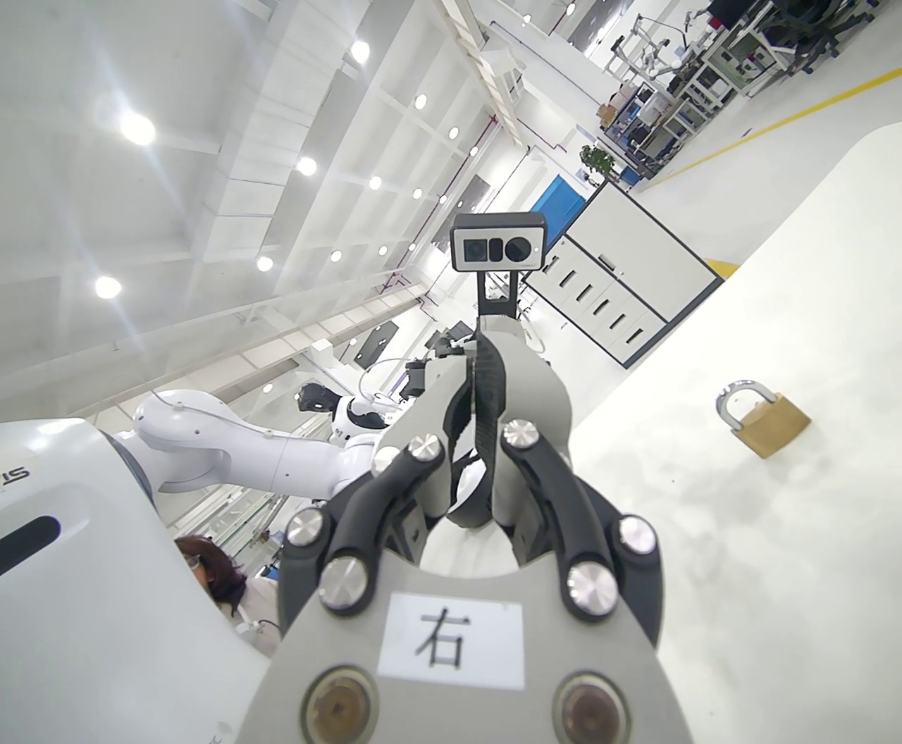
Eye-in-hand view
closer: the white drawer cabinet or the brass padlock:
brass padlock
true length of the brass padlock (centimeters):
6.1
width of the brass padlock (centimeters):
4.3
